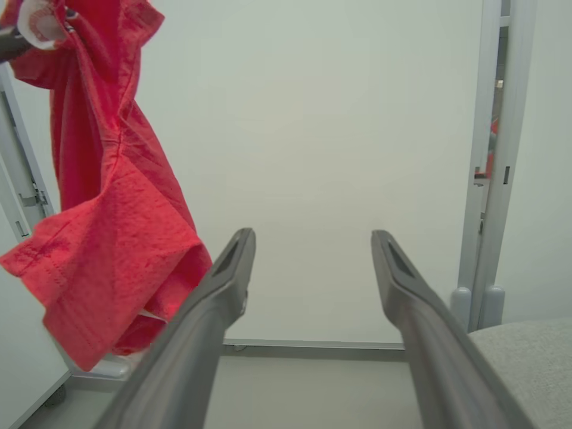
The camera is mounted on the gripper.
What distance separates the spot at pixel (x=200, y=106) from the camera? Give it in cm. 55.6 centimeters
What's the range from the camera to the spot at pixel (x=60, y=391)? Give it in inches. 27.8 inches
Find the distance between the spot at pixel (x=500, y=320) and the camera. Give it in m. 0.547 meters
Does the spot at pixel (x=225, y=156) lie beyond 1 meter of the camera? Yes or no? no
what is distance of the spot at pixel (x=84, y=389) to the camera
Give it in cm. 73.1 centimeters
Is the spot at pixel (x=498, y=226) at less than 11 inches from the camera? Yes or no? no
